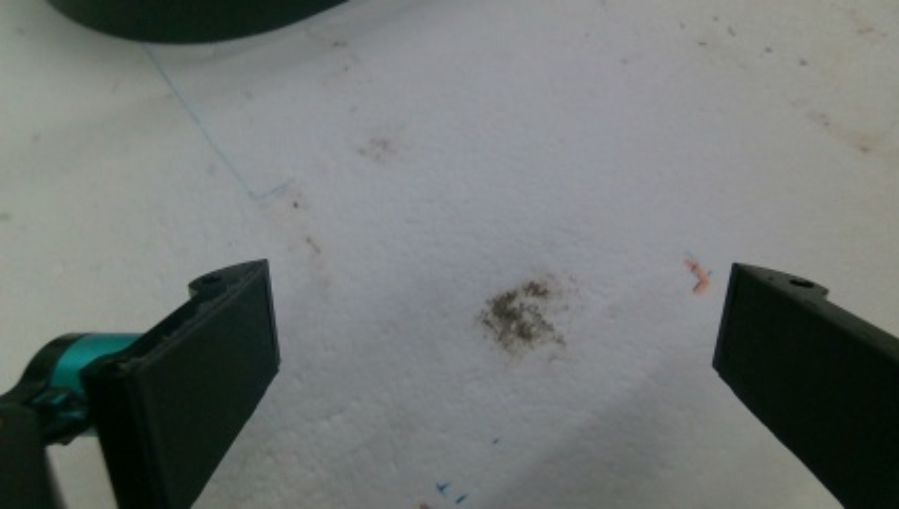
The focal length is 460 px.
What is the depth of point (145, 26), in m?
0.169
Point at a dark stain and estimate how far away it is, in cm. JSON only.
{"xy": [516, 323], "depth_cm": 13.0}
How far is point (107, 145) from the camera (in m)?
0.153
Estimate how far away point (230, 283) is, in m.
0.080
